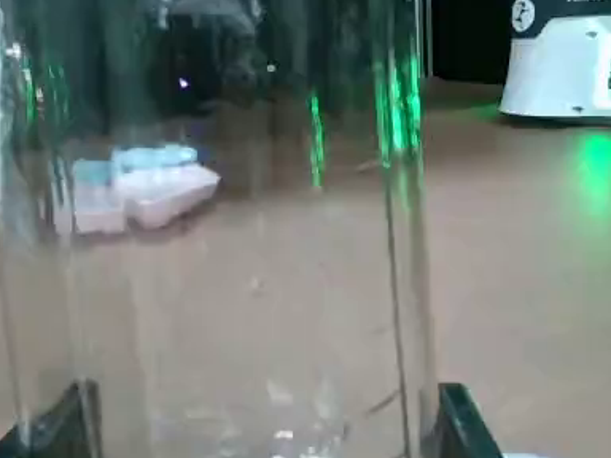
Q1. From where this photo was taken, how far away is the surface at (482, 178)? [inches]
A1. 19.1

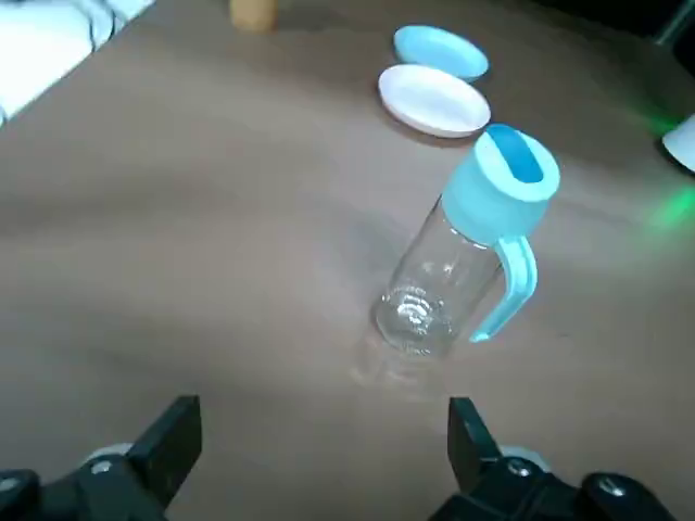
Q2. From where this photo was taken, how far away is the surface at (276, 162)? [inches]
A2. 20.3

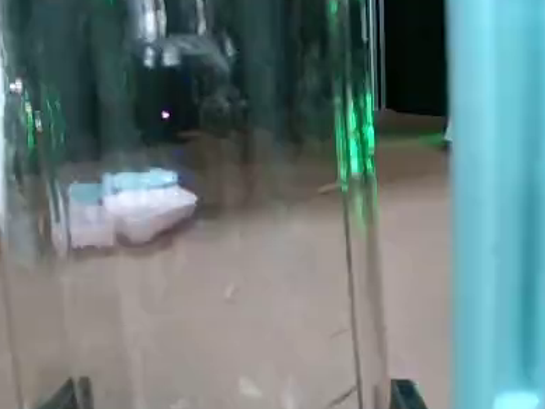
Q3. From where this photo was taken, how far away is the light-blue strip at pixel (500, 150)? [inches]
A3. 3.6

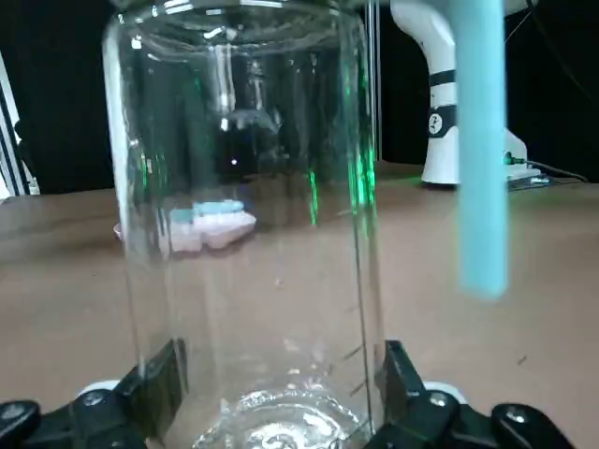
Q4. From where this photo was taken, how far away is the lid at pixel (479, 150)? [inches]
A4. 5.1

